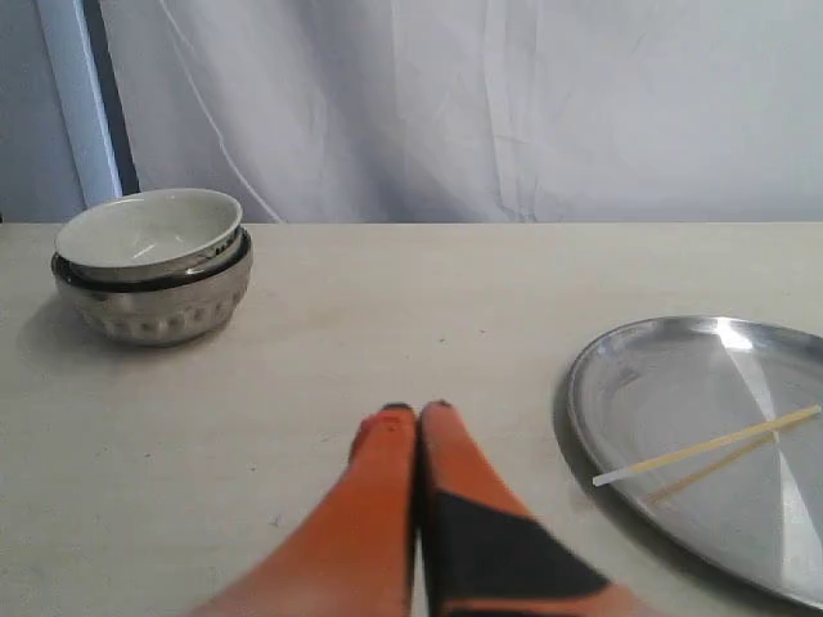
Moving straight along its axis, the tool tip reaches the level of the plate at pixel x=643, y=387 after 0.295 m.
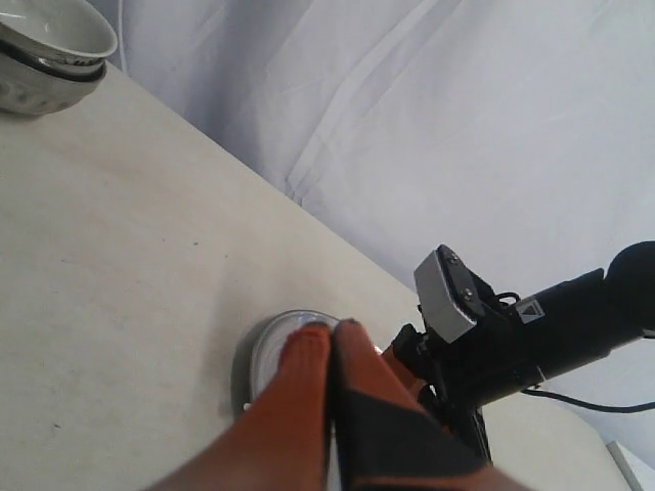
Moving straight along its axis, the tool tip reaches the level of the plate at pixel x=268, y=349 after 0.269 m.
